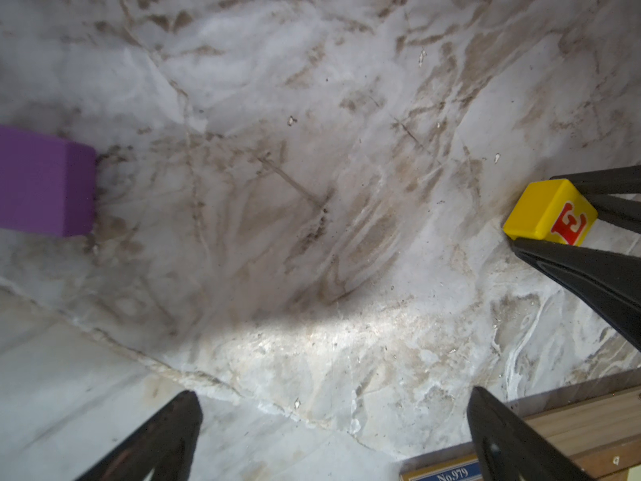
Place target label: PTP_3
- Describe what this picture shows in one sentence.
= A marble-patterned surface is seen from above, with a purple block at the left, a yellow block with a red mark between black jaws at the right, and part of a wooden object at the bottom right.
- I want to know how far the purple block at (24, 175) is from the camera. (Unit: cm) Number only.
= 9.0
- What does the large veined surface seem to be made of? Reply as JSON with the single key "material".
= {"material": "marble or marble-look stone"}
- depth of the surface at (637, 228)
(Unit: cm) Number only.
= 12.1
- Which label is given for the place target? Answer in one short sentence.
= The place target label is PTP_3.
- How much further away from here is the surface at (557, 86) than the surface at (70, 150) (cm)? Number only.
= 4.0
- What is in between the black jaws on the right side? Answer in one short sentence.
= A yellow block with a red patch is between the black jaws.
